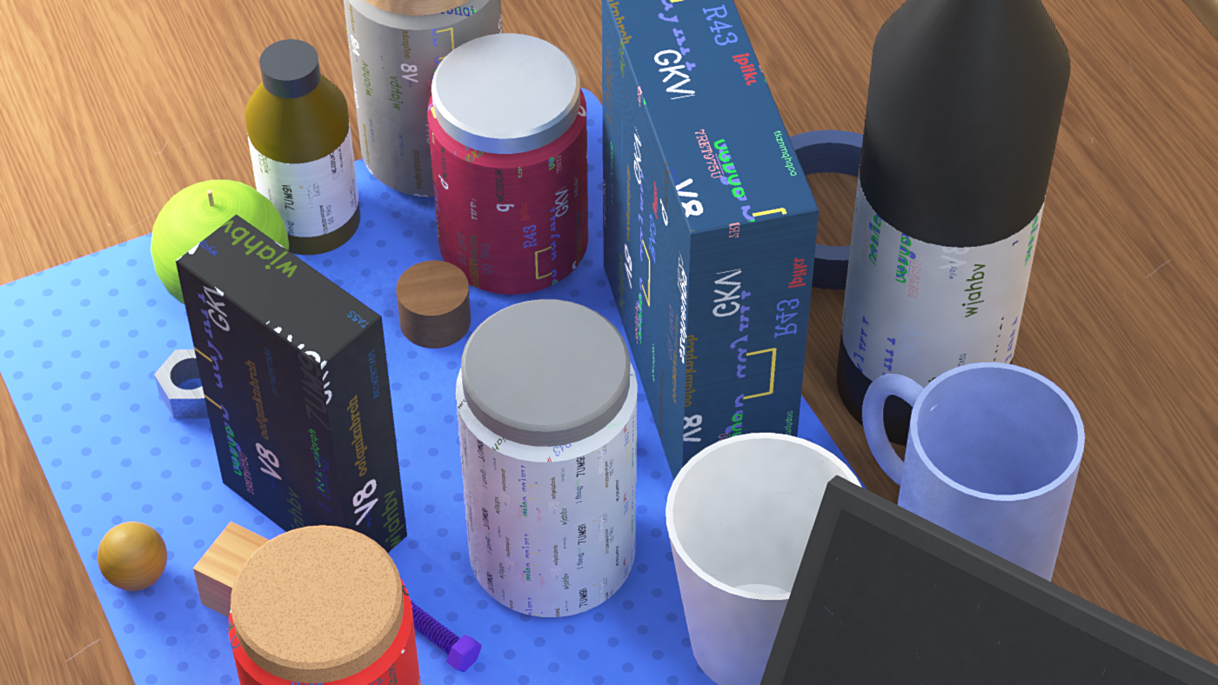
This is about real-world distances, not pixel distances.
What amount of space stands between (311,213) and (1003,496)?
41.7cm

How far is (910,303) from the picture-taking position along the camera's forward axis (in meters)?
1.162

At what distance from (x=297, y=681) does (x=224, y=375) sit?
18.6cm

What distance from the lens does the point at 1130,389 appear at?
1.269m

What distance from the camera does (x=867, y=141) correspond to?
1121 mm

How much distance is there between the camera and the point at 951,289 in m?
1.148

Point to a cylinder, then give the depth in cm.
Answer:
(433, 304), 127.0 cm

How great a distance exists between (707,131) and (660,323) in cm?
11.8

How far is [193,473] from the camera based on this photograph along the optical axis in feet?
4.054

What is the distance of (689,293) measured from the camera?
1096 mm

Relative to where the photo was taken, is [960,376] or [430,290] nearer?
[960,376]

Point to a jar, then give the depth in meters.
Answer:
(548,456), 1.076 meters

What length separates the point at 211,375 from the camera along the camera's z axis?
115.2 centimetres

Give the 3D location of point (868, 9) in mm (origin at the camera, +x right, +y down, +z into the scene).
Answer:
(154, -197, 1448)

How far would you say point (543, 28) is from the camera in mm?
1439

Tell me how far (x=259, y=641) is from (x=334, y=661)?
0.108ft

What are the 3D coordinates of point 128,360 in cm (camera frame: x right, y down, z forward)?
(-25.2, 0.9, 128.2)

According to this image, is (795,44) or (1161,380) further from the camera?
(795,44)

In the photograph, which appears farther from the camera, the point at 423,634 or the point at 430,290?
the point at 430,290
